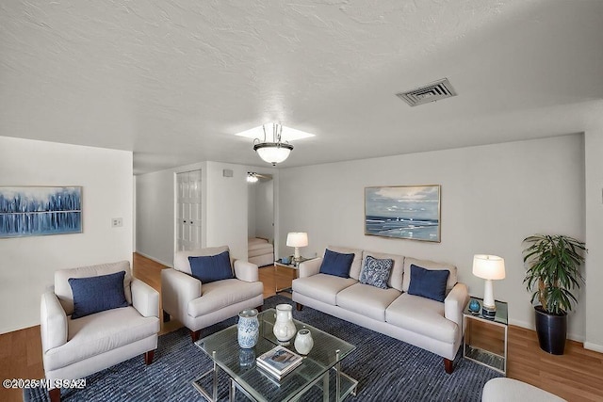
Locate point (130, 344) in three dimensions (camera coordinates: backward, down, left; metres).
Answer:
(-2.27, 1.23, 1.47)

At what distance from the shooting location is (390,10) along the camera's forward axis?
1034 millimetres

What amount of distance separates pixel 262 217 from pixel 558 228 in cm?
597

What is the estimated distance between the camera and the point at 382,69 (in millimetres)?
1479

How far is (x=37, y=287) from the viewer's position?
3.21 metres

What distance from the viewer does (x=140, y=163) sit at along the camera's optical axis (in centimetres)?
510

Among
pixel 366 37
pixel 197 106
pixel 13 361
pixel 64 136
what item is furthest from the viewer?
pixel 64 136

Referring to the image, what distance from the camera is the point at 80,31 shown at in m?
1.14

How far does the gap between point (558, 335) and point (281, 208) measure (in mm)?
4777

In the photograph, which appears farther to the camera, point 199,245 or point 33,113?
point 199,245

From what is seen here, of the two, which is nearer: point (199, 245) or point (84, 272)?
point (84, 272)

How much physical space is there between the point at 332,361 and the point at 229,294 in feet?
5.03

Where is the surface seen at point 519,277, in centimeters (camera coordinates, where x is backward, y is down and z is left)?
(-323, 94, -268)

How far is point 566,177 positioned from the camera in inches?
116

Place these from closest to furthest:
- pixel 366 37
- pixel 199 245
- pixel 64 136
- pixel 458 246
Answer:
pixel 366 37 → pixel 64 136 → pixel 458 246 → pixel 199 245

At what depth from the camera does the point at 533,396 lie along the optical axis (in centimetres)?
156

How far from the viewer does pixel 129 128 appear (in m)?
2.66

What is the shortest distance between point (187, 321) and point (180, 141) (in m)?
2.10

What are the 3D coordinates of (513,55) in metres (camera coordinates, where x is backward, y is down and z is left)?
(-1.34, -0.74, -1.08)

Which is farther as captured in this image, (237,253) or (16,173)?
(237,253)

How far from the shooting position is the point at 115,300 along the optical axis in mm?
2562

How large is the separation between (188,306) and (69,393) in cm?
104

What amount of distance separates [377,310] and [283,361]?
1317 mm
